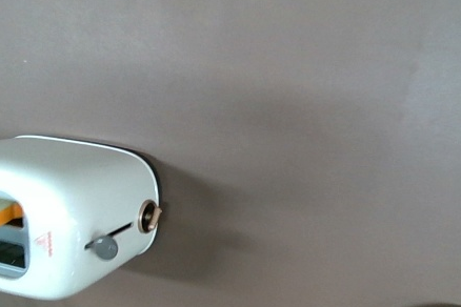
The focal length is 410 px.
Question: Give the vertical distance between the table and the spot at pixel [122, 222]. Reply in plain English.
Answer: It's 0.091 metres up.

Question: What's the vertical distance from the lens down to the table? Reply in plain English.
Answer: The camera is at 0.446 metres.

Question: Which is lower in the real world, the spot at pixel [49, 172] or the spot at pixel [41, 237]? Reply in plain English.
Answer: It's the spot at pixel [49, 172].

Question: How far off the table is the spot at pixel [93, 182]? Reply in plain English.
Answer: Its height is 0.113 metres.

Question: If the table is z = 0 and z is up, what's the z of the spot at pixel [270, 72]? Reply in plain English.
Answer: Its height is 0.000 metres.

